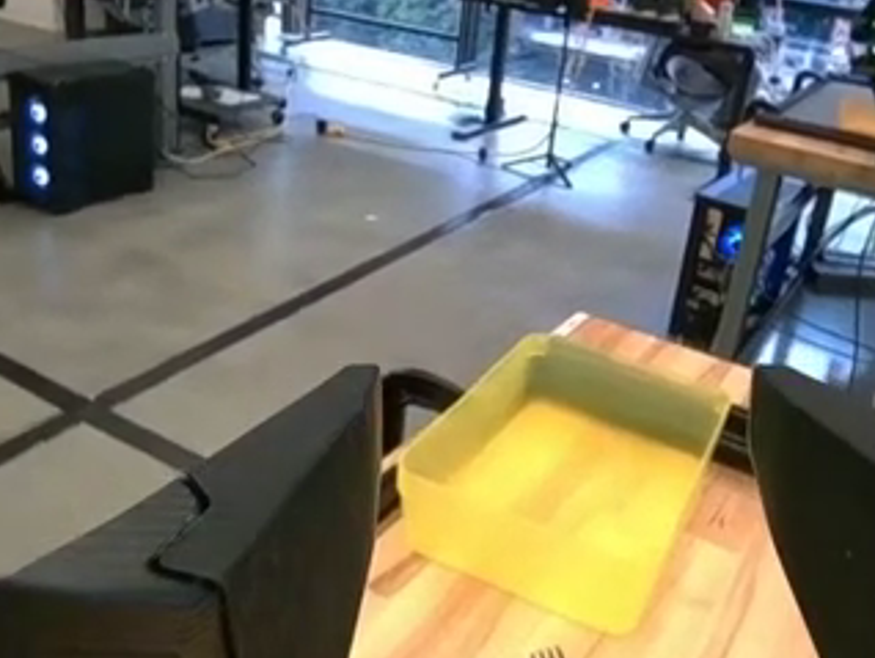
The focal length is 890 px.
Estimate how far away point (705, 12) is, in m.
3.96
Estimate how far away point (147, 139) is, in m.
3.40
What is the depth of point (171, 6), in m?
3.55
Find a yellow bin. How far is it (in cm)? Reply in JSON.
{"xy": [551, 474], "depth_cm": 71.4}
